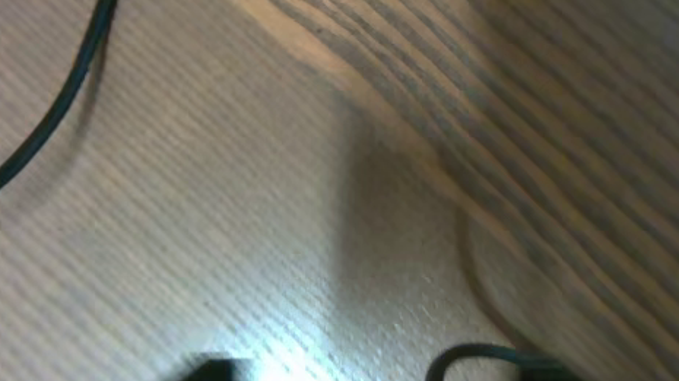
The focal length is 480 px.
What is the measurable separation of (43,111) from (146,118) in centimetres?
3.8

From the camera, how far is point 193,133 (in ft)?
0.58

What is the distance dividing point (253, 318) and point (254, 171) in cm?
5.2

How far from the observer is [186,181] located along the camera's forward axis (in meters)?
0.17

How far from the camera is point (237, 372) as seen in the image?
16.6 cm

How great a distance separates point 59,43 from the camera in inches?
7.22

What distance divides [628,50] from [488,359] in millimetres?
122

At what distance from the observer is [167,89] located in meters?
0.18

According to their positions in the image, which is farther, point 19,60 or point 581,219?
point 19,60

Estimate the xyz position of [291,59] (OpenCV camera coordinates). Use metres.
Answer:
(-0.017, -0.047, 0.175)

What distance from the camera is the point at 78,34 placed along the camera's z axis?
7.21 inches

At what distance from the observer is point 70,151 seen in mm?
179

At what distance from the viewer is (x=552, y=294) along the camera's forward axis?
159 millimetres

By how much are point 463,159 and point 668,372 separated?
0.10 meters

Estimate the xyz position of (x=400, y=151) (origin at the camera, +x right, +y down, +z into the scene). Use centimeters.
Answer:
(2.2, -1.4, 16.8)

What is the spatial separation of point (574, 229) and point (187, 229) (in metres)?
0.14

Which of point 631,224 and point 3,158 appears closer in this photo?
point 631,224

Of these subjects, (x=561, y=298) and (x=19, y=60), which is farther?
(x=19, y=60)

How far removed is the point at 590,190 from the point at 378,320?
8.8 cm

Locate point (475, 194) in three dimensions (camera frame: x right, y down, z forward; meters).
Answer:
(0.048, 0.002, 0.164)

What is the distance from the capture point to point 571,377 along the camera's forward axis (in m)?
0.15
